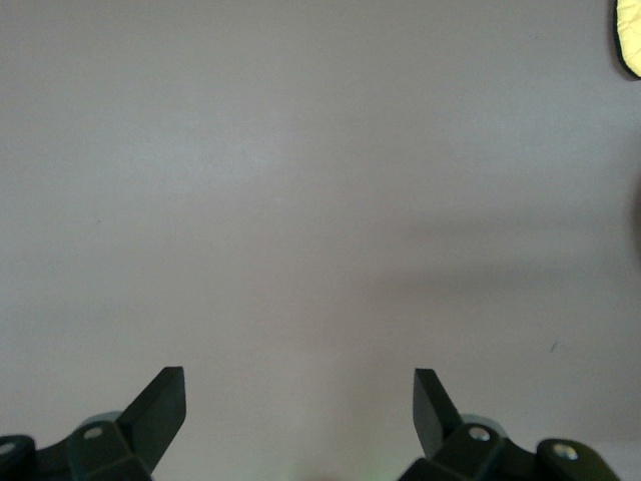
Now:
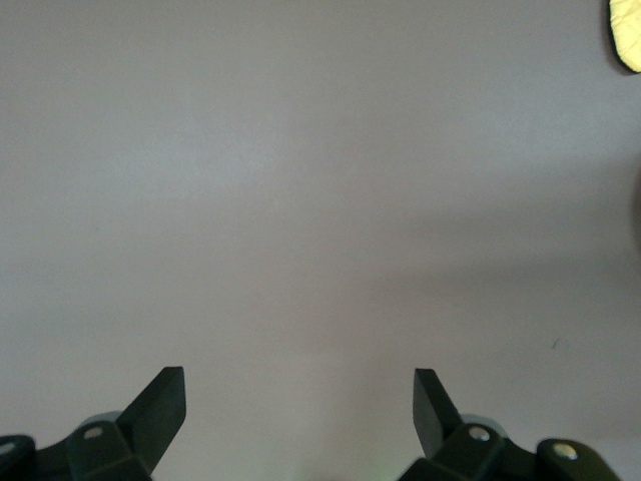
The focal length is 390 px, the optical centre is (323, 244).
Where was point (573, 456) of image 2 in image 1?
on the gripper
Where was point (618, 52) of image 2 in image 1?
[624, 58]
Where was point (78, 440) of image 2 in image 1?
on the gripper
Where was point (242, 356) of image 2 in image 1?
[242, 352]
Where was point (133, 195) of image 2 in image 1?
[136, 189]
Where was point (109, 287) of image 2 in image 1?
[110, 280]
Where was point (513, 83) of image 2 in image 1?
[518, 86]
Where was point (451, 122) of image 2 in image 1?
[455, 124]
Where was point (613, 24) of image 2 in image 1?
[619, 29]
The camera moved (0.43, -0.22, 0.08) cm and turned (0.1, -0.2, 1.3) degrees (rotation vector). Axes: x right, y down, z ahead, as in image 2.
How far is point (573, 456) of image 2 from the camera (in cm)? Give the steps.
In image 1: it moves with the camera, so can't triangulate
Estimated depth ≈ 9.3 cm
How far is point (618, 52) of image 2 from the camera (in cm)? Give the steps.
In image 1: (624, 58)
Lens distortion: small
Without the rotation = (624, 58) rotated by (-0.1, 0.2, -1.3) degrees = (622, 52)
Shift in x = 622 − 618 = 4 px, too small to triangulate
Estimated depth ≈ 53.8 cm
